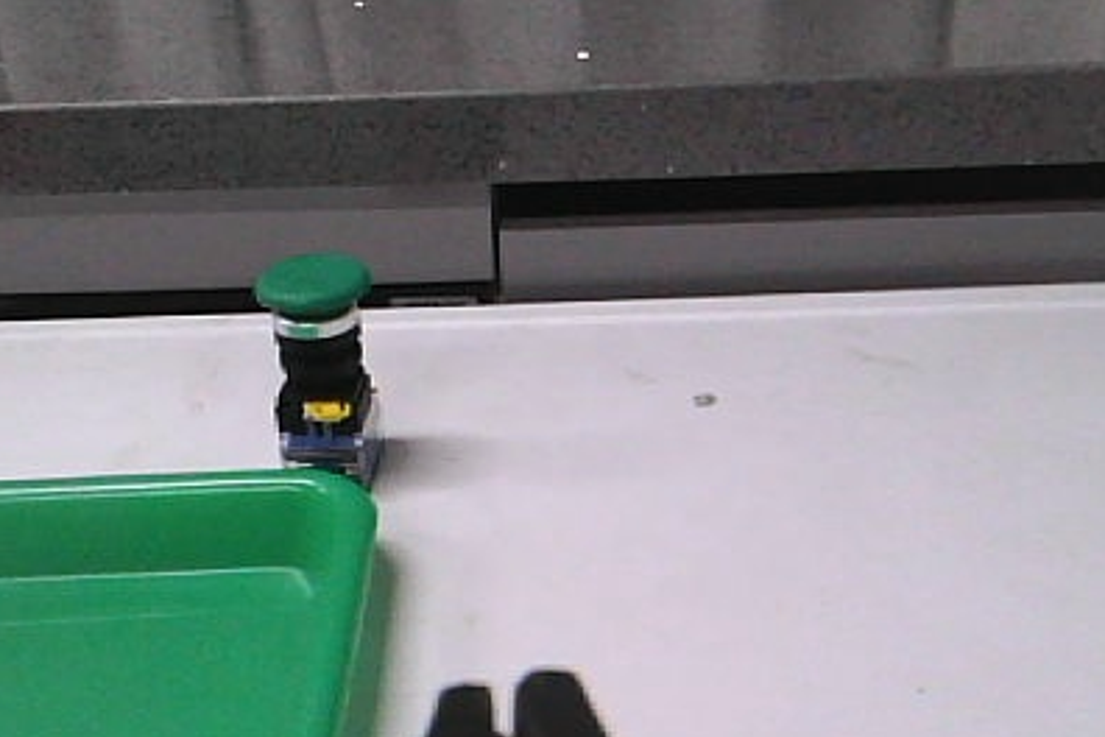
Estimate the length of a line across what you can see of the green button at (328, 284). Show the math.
Real size ≈ 3.6 cm
Endpoints: (258, 284), (369, 284)
Size in pixels = 369 − 258 = 111 px
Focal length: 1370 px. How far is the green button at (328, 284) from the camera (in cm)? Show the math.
Depth = focal length × real size ÷ size in pixels = 1370 × 3.6 ÷ 111 = 44.4 cm
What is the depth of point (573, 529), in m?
0.454
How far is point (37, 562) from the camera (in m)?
0.442
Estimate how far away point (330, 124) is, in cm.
56.6
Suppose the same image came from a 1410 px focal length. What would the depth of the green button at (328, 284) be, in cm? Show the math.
Depth = focal length × real size ÷ size in pixels = 1410 × 3.6 ÷ 111 = 45.7 cm
